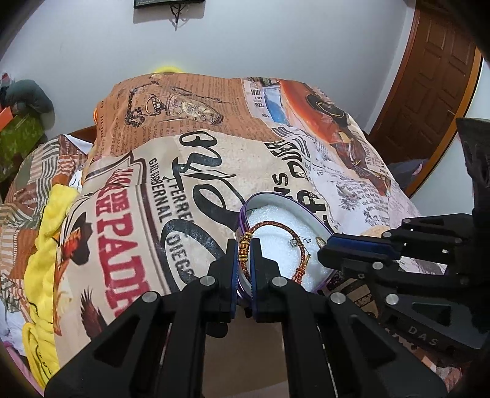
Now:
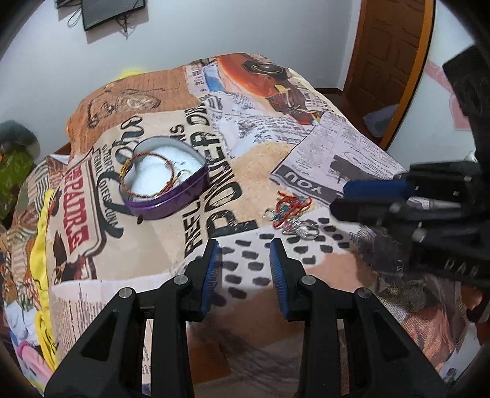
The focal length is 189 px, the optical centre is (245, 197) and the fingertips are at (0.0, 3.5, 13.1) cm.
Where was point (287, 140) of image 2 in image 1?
[384, 220]
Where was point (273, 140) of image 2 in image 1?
[380, 223]
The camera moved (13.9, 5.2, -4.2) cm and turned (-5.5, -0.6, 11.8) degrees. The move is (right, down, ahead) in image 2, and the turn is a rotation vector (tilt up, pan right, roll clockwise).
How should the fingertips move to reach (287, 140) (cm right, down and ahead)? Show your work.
In image 1: (384, 220)
Lens distortion: too large to triangulate
Estimated depth ≈ 25.2 cm
Right of the camera ≈ 5.9 cm
Down from the camera ≈ -8.1 cm
Offset = (right, down, depth) - fingertips = (5.9, -8.1, 25.2) - (0.0, 3.5, 13.1) = (5.9, -11.6, 12.1) cm
Between the fingers? no
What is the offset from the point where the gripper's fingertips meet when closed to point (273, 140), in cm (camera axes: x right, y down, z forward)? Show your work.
In image 1: (380, 223)
Lens distortion: too large to triangulate
Estimated depth ≈ 23.5 cm
Right of the camera ≈ 3.6 cm
Down from the camera ≈ -7.4 cm
Offset = (right, down, depth) - fingertips = (3.6, -7.4, 23.5) - (0.0, 3.5, 13.1) = (3.6, -10.9, 10.4) cm
Between the fingers? no
